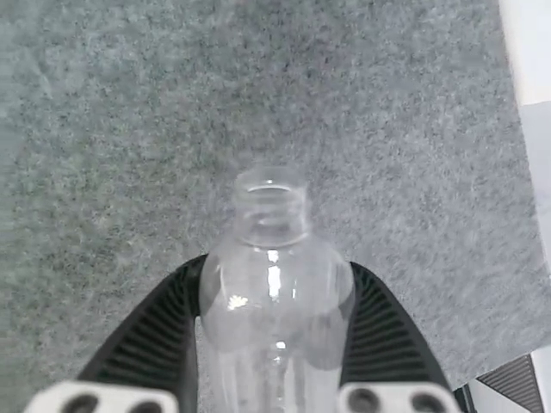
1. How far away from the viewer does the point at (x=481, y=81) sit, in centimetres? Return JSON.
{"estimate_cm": 30.2}
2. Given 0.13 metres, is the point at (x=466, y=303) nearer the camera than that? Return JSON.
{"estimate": false}
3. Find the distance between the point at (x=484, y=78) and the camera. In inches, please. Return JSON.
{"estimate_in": 11.9}
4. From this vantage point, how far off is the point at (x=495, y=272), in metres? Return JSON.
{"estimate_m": 0.315}
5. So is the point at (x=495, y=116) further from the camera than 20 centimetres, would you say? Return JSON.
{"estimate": true}
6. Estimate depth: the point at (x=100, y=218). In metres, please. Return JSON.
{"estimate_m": 0.223}
